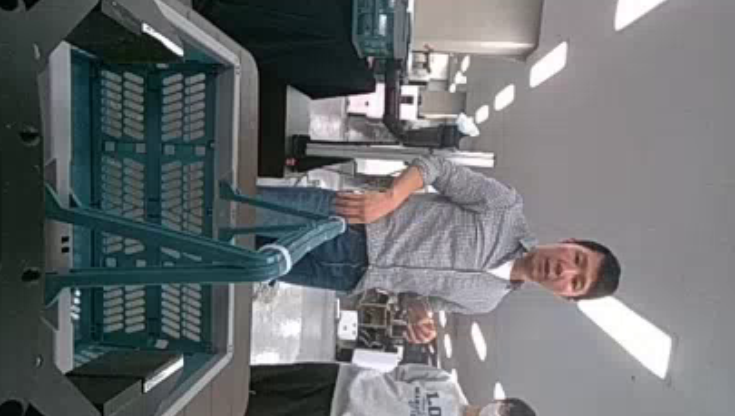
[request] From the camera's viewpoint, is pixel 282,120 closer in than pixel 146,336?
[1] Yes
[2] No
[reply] [2]
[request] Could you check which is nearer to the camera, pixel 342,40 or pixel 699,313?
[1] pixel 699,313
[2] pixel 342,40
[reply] [2]
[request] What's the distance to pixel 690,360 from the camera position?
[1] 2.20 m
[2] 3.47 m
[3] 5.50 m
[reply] [1]
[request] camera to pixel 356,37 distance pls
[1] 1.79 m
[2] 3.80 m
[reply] [1]
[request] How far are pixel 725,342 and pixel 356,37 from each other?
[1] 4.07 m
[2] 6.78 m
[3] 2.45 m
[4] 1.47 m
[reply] [3]
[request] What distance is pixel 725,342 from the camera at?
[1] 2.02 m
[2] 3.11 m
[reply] [1]
